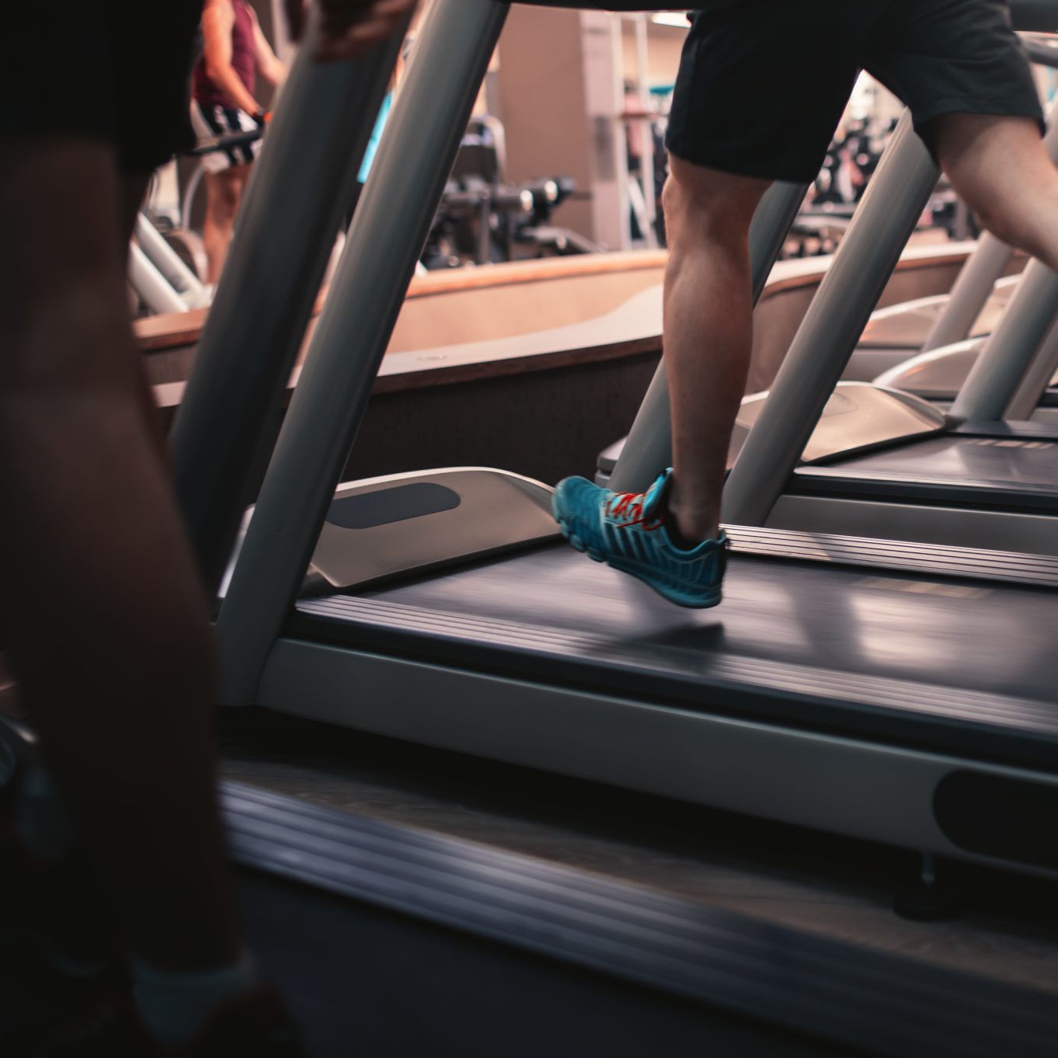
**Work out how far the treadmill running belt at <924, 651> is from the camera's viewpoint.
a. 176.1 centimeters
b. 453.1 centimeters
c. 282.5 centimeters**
c

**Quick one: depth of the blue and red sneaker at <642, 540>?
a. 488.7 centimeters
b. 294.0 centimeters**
b

